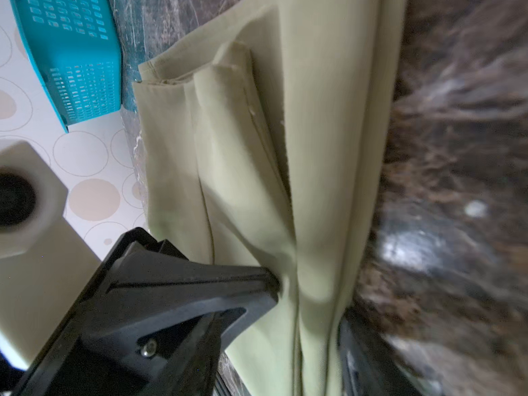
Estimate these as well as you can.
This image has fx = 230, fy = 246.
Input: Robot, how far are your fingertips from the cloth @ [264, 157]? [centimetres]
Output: 6.4
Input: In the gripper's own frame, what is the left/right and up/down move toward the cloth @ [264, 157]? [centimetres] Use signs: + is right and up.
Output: [-0.5, 6.0]
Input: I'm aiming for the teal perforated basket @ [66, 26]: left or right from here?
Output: left
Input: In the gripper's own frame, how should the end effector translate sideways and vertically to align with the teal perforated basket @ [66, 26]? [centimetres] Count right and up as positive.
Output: [-28.5, 14.0]
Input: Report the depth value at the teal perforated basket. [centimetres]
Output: 30.4
